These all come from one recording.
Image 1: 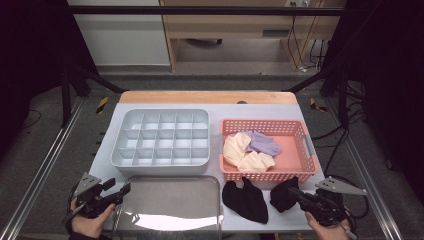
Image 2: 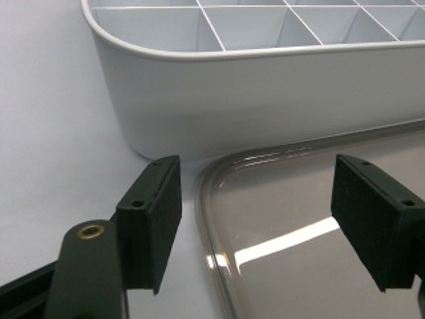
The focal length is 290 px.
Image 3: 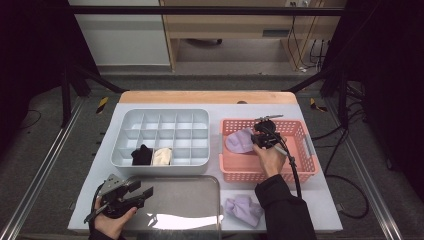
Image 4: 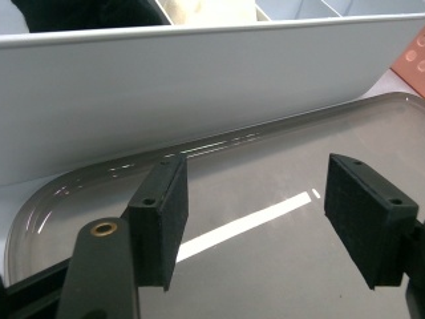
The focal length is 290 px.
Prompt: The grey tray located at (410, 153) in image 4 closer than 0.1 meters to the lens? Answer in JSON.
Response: {"value": false}

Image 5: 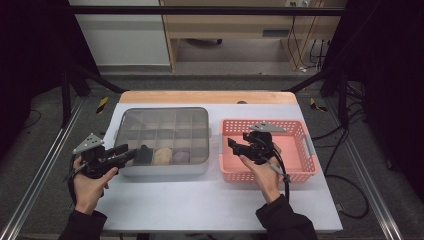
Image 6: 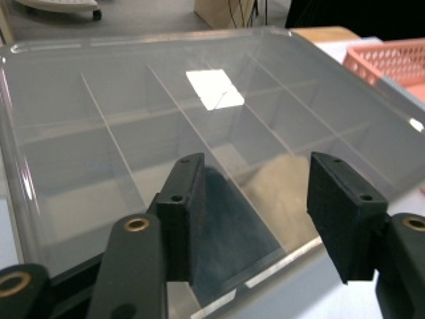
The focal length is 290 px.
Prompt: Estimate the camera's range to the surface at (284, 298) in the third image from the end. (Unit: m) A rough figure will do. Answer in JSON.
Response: {"value_m": 0.13}

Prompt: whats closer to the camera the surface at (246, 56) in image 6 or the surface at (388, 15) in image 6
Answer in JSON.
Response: {"value": "surface at (246, 56) in image 6"}

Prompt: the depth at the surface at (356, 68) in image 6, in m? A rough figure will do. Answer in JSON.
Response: {"value_m": 0.34}

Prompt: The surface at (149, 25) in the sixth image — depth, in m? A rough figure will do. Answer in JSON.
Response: {"value_m": 1.77}

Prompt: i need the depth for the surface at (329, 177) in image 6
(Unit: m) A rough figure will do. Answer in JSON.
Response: {"value_m": 0.08}

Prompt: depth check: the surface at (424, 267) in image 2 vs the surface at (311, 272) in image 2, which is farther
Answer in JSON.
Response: {"value": "surface at (311, 272) in image 2"}

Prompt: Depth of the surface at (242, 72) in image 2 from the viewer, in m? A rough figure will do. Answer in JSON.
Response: {"value_m": 0.12}

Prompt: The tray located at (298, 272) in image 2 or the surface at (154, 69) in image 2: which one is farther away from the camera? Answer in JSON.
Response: {"value": "tray located at (298, 272) in image 2"}

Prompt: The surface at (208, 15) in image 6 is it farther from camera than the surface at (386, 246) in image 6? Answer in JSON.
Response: {"value": true}

